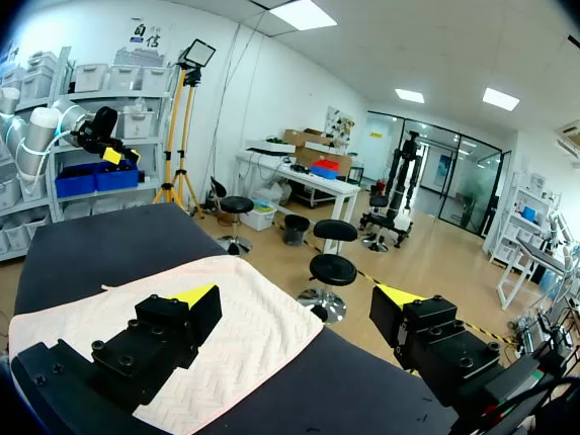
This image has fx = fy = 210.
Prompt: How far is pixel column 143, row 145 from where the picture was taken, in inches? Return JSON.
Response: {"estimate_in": 63.0}

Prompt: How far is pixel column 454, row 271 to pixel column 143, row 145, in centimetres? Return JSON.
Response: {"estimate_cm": 372.4}

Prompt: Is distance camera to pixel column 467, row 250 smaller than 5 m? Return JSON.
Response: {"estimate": true}

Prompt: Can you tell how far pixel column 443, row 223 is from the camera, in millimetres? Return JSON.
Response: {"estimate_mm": 3657}

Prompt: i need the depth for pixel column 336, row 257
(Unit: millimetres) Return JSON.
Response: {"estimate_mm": 1370}

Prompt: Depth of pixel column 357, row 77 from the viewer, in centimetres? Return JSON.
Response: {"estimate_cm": 274.1}

